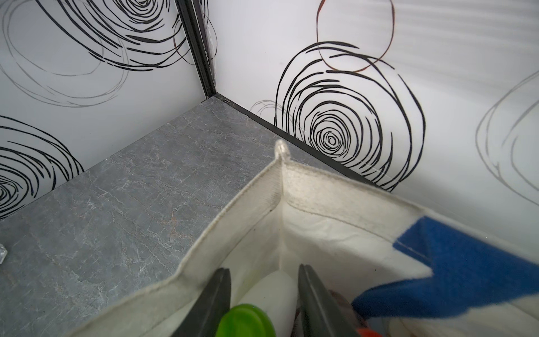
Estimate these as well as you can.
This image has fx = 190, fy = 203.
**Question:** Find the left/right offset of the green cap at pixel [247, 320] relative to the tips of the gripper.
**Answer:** 0.7 cm to the left

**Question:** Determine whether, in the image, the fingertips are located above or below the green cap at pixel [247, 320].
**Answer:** above

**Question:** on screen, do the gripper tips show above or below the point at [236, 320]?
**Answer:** above

